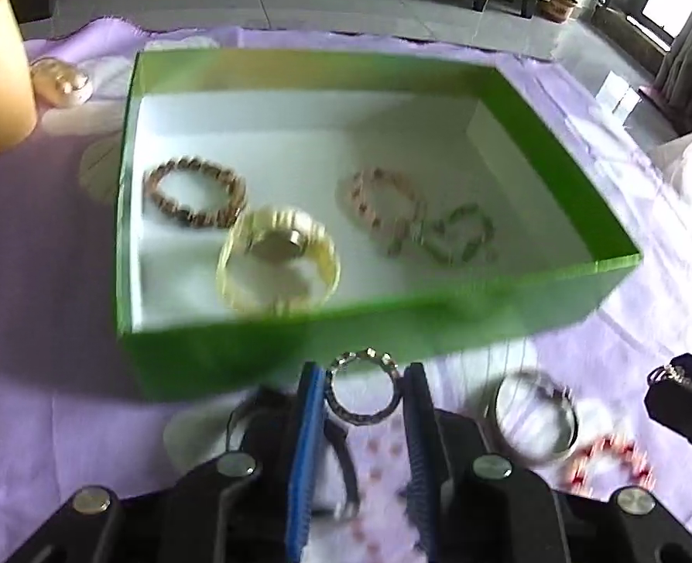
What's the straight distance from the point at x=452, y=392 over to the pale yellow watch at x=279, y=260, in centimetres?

12.2 centimetres

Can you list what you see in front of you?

I see an open green box with a white inside, several bracelets, watches and a purple patterned cloth, plus my gripper jaws.

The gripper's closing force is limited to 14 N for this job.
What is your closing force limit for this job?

My closing force is limited to 14 N.

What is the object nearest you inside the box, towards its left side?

It is a pale yellow wristwatch standing on its strap.

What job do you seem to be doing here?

Putting jewellery into a box

